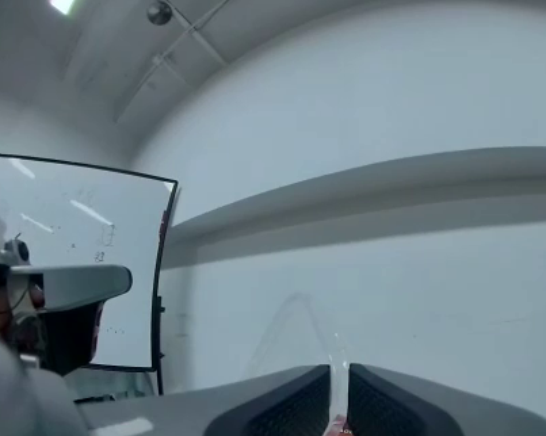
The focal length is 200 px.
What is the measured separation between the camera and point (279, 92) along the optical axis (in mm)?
909

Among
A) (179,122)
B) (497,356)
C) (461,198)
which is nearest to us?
(497,356)

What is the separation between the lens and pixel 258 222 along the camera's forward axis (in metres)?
0.876

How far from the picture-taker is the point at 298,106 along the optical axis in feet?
2.532

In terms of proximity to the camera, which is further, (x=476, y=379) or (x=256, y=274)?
(x=256, y=274)

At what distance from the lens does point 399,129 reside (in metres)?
0.474

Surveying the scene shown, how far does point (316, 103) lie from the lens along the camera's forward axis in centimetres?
72.0

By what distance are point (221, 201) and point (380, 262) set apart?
23.60 inches

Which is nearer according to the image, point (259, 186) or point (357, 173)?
point (357, 173)

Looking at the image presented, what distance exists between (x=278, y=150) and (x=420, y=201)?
1.611ft

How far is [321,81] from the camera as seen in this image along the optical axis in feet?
2.527

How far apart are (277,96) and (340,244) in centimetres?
71.7

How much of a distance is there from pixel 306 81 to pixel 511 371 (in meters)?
1.227

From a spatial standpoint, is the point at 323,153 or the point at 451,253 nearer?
the point at 451,253

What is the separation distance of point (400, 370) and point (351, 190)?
0.546m

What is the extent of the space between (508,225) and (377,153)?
16.87 inches

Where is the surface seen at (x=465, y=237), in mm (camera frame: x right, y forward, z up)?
(506, 389, -28)

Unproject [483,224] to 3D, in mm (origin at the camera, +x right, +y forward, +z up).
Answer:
(558, 370, 16)

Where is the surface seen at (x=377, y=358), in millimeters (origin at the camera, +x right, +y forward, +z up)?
(260, 407, -372)

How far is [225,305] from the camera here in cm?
82.0

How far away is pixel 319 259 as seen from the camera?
640 millimetres

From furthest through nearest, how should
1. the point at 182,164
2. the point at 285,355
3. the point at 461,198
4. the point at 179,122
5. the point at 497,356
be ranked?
the point at 179,122 → the point at 182,164 → the point at 285,355 → the point at 461,198 → the point at 497,356

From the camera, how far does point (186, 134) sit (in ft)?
4.660
